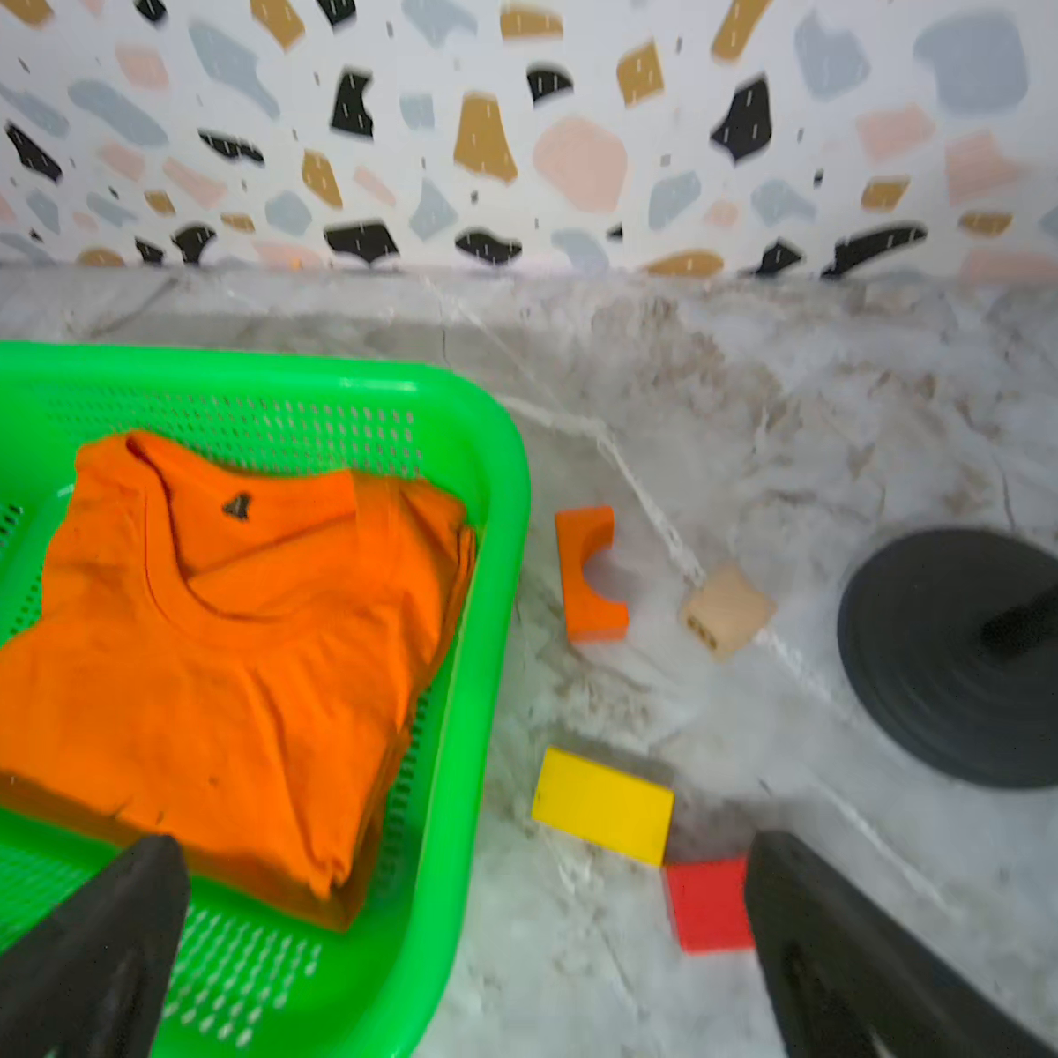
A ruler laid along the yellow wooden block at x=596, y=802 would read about 5.8 cm.
